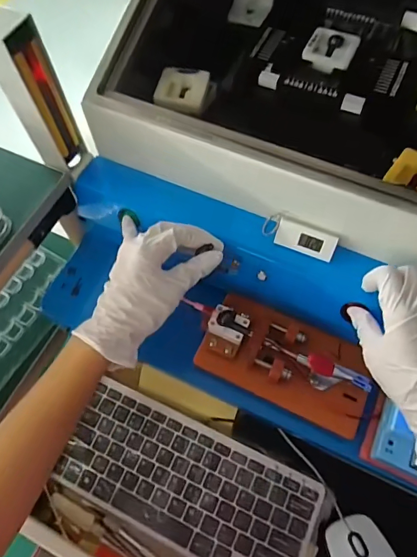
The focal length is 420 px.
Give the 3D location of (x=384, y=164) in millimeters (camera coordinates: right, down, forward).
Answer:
(164, -106, 387)

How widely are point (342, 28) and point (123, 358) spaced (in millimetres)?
434

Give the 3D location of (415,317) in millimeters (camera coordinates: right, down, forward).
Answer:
(155, 29, 311)

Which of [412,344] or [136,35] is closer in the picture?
[412,344]

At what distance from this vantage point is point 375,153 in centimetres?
39.3

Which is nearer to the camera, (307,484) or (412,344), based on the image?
(412,344)

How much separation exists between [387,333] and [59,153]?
0.35 metres

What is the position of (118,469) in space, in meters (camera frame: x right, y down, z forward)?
(-0.097, 0.205, 0.447)

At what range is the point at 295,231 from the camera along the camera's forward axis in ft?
1.29

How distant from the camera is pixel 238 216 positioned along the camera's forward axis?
42.8 cm

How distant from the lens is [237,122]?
43.6 centimetres

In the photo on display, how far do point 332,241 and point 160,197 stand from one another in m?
0.19

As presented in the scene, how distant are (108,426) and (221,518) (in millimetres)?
154

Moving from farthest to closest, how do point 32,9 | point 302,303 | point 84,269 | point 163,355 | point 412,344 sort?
point 32,9
point 84,269
point 163,355
point 302,303
point 412,344

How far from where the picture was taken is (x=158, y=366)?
0.45 m

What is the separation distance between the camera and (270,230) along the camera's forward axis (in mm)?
406

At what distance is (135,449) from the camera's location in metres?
0.45

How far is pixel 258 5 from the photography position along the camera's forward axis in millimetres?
500

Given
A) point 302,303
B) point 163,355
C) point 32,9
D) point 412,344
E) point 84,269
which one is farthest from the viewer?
point 32,9

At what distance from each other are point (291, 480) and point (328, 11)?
515 mm

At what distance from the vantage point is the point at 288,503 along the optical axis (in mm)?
421

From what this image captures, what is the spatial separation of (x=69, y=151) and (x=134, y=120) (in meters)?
0.08
